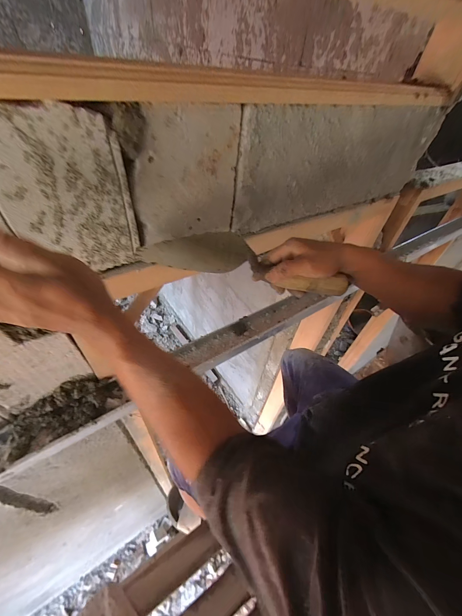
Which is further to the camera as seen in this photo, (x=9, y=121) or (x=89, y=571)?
(x=89, y=571)

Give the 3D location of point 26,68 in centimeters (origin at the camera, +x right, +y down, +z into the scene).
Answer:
(-16.8, -19.7, 21.5)

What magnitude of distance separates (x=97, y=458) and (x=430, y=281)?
86.1cm

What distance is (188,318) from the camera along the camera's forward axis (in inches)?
110.07

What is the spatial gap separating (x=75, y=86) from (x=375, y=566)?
0.42 m

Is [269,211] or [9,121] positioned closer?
[9,121]

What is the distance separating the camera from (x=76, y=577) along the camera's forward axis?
146.3cm

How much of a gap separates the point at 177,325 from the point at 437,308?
2731 mm

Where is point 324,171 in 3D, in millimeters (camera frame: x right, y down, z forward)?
(184, -265, 498)

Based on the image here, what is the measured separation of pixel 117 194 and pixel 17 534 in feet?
3.26

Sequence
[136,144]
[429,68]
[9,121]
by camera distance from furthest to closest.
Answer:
[429,68] > [136,144] > [9,121]

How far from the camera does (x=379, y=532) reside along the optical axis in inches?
5.80

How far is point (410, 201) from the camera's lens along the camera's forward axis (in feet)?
2.68

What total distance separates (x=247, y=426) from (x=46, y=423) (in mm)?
1970

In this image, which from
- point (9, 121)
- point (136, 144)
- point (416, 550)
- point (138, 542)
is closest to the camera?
point (416, 550)

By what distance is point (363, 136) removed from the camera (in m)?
0.50

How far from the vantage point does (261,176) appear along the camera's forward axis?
420 mm

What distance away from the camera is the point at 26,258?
0.644 ft

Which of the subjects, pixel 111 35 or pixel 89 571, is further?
pixel 111 35

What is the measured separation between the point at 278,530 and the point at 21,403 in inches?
18.51

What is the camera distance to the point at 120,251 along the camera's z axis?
37.0cm

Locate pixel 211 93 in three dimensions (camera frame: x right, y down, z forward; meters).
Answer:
(-0.023, -0.250, 0.302)

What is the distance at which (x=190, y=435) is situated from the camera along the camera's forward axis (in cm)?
24.3
